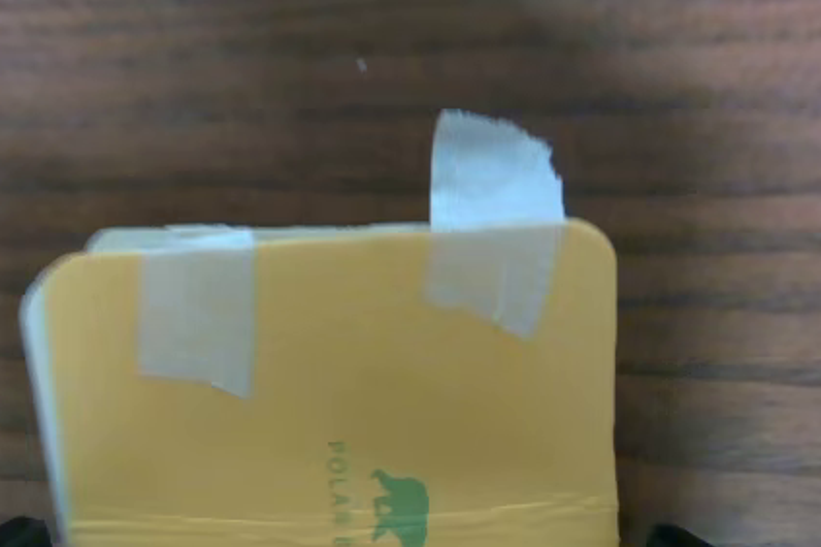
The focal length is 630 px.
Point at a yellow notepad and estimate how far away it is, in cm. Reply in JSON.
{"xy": [336, 375], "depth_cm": 8.6}
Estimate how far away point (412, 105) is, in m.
0.101
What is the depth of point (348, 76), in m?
0.102
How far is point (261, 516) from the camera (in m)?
0.087
